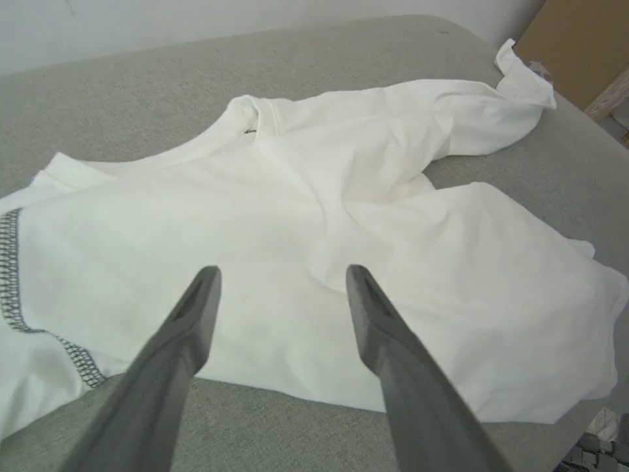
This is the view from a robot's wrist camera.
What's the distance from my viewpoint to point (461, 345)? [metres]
Its depth is about 0.168 m.
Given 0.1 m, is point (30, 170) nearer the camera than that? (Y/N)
N.
